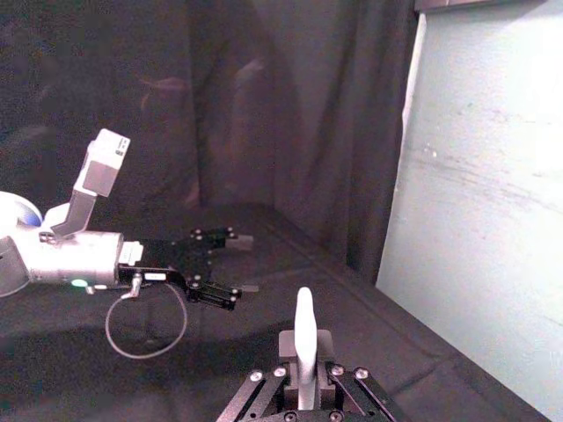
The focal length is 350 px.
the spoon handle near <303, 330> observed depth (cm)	14
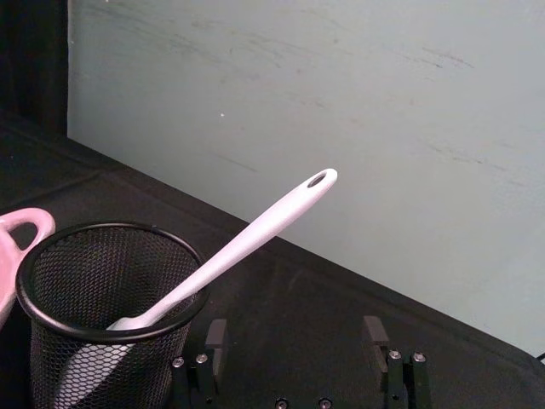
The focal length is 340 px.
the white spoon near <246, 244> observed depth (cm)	17
